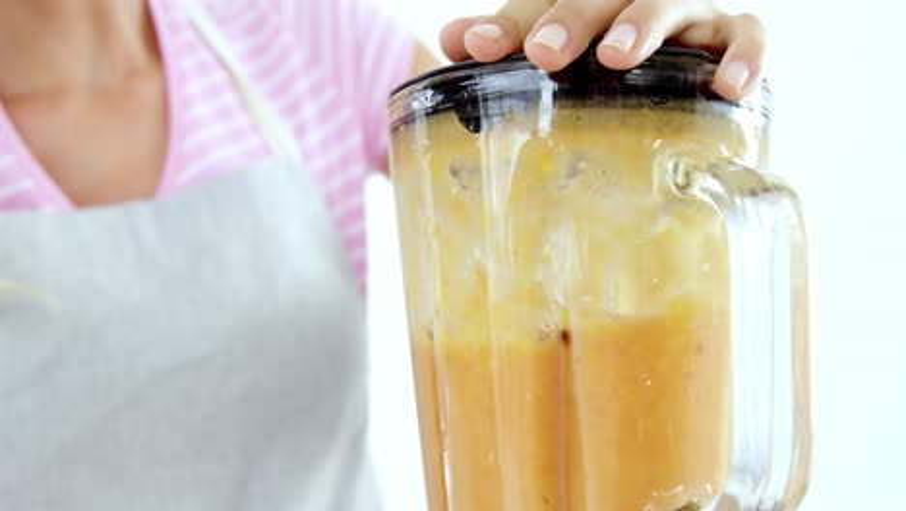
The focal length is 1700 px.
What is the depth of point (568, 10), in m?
0.64
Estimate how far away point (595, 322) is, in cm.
64.5
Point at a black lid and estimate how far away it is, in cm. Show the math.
Position in the image: (566, 84)
Edges: (392, 95), (763, 84)
Size in pixels = sqrt((763 - 392)^2 + (95 - 84)^2) = 371 px
Real size: about 14.0 cm
Depth = focal length * real size / size in pixels = 1700 * 14.0 / 371 = 64.2 cm
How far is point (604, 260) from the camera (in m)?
0.65
